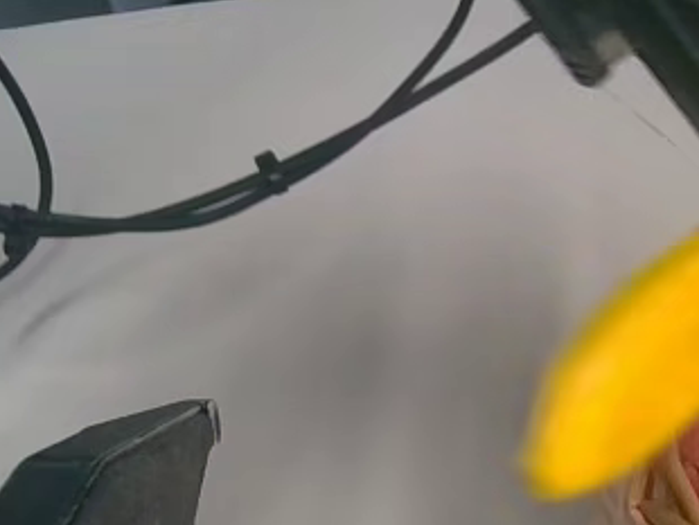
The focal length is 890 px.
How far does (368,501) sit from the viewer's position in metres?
0.305

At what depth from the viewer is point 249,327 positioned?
38.6 centimetres

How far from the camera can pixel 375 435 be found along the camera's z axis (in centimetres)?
32.9

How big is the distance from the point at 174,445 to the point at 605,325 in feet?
0.267

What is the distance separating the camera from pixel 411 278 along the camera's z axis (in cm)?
40.2

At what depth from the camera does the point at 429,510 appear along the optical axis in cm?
29.9

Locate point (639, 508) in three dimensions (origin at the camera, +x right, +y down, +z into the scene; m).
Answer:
(0.065, 0.055, 0.191)

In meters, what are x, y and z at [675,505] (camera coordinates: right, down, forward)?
(0.072, 0.054, 0.186)

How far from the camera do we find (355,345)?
0.370 meters

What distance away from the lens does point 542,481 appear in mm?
144

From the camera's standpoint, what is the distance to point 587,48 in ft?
0.554

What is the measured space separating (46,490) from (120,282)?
0.356m

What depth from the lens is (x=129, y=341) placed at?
388 millimetres

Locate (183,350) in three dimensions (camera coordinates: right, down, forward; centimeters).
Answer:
(-6.7, 3.7, 37.9)
